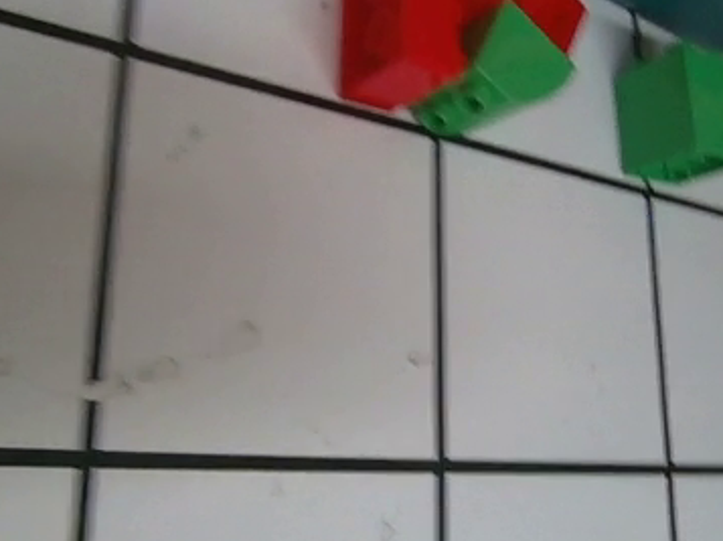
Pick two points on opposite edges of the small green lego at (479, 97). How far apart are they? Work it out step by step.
Physical size ≈ 4.1 cm
Endpoints: (443, 134), (543, 34)
Size in the image = √((543 − 443)² + (134 − 34)²) = 141 px
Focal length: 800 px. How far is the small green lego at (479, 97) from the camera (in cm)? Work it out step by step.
Distance from the camera = focal length × physical size / size in the image = 800 × 4.1 / 141 = 23.3 cm
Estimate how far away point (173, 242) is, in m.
0.20
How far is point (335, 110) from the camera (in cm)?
23.1
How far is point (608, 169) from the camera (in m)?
0.29
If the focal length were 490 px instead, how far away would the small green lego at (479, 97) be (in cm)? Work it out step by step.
Distance from the camera = focal length × physical size / size in the image = 490 × 4.1 / 141 = 14.2 cm
